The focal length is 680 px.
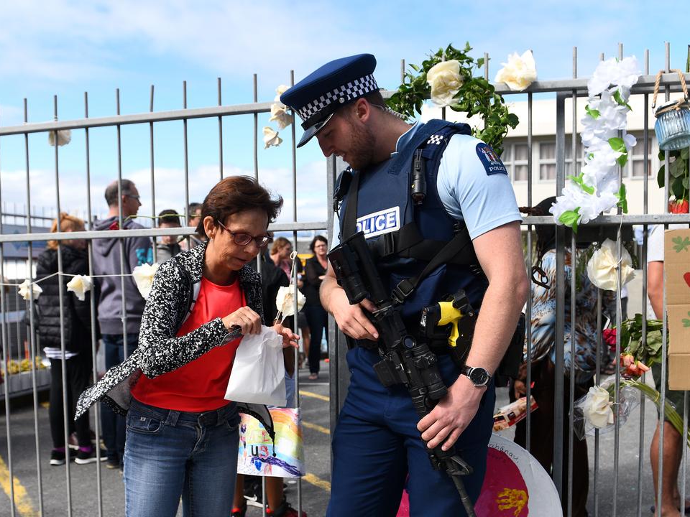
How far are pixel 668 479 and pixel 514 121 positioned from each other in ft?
7.33

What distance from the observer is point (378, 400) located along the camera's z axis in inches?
84.1

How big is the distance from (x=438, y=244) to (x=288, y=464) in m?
1.25

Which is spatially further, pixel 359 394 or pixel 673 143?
pixel 673 143

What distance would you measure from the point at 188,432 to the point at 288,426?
521 millimetres

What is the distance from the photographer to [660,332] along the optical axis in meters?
2.95

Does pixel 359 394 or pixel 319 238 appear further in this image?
pixel 319 238

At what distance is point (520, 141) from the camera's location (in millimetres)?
14762

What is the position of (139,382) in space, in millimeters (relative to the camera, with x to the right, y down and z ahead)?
(-737, 444, 2427)

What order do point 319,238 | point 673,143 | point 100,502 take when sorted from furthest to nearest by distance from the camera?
point 319,238 > point 100,502 > point 673,143

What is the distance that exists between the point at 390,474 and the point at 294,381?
3.74 feet

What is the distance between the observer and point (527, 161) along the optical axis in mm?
2770

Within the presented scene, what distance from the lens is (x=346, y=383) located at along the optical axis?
2.95 meters

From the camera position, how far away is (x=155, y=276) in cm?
238

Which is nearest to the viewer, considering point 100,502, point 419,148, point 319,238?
point 419,148

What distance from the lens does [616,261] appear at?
2.69 m

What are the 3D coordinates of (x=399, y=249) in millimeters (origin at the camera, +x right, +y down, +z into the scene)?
(169, -28, 2085)

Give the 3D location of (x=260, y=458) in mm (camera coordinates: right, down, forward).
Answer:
(-353, 836, 2837)

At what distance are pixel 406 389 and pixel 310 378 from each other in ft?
25.7

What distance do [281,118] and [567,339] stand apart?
1.74 metres

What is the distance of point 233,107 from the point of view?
3.01 metres

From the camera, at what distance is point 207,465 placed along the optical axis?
2.50 m
